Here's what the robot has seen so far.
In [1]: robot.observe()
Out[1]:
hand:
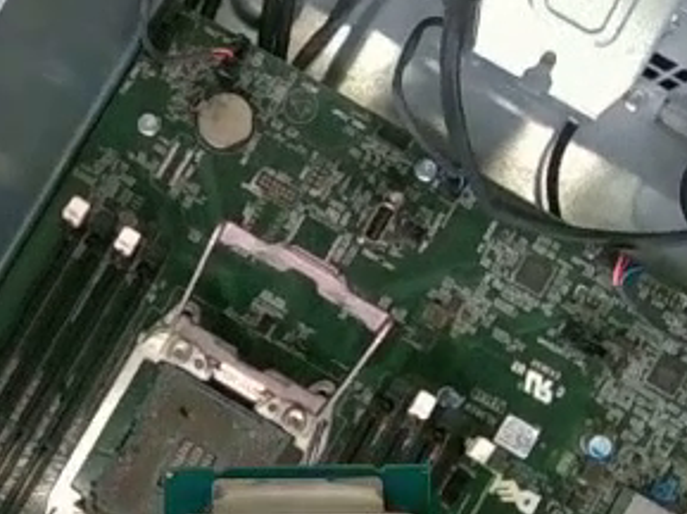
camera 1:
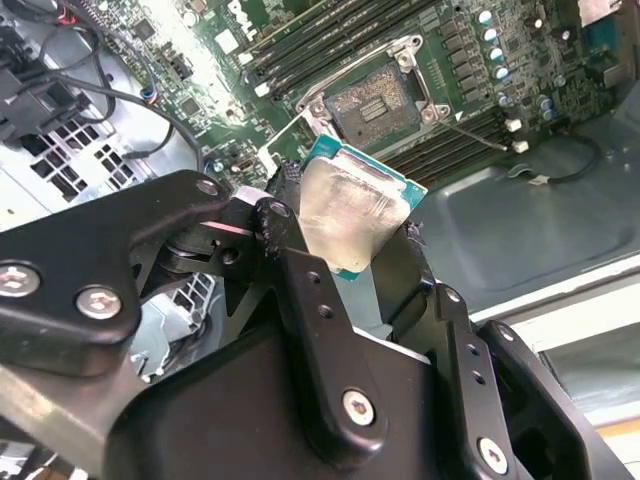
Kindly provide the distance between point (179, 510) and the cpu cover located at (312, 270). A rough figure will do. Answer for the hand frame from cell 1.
183 mm
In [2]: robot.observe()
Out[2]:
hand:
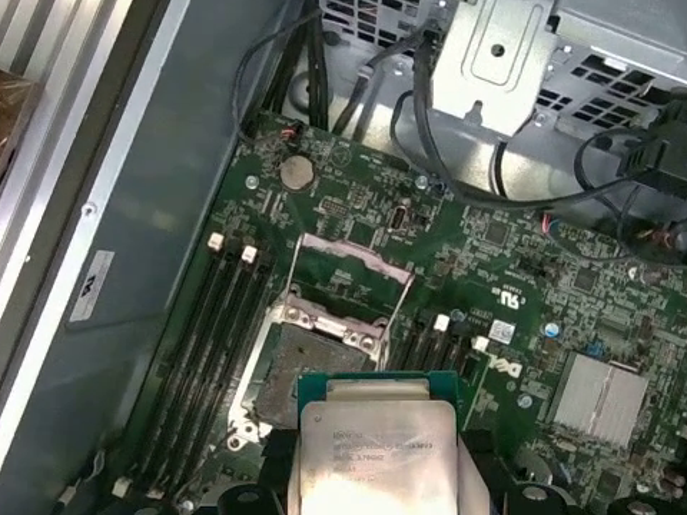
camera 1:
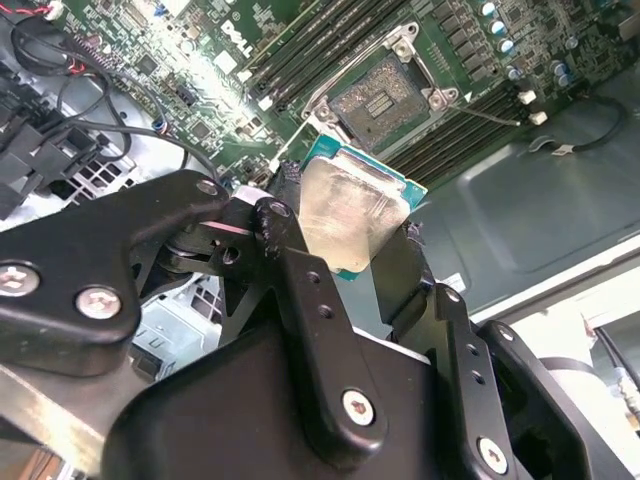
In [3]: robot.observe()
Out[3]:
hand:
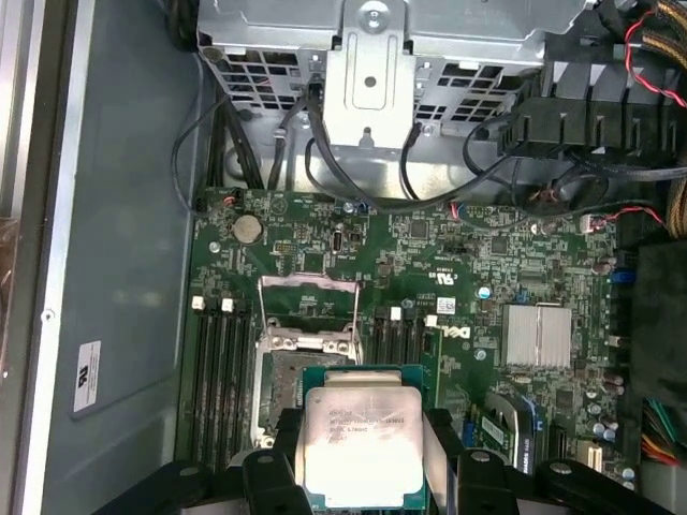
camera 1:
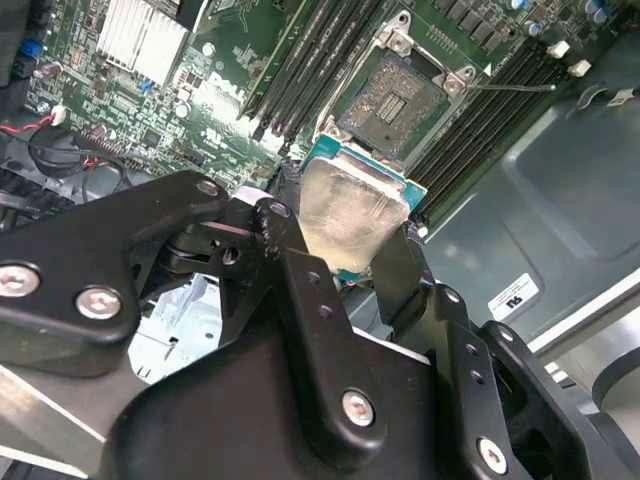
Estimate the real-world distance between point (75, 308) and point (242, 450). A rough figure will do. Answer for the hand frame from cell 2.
It's about 152 mm.
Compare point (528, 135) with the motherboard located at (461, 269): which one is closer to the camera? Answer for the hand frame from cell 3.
Point (528, 135), I think.
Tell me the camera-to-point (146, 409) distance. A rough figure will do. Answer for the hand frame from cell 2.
Approximately 335 mm.
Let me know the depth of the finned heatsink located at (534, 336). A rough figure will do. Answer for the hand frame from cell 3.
Looks like 291 mm.
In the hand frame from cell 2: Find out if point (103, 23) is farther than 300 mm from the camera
Yes.
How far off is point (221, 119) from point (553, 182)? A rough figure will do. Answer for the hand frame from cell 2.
202 mm
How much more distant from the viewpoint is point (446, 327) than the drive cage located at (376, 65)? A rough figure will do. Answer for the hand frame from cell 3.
Depth difference is 72 mm.
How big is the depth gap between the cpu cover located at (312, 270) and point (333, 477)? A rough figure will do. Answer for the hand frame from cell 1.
Looks like 165 mm.
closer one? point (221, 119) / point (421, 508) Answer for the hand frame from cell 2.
The nearer one is point (421, 508).
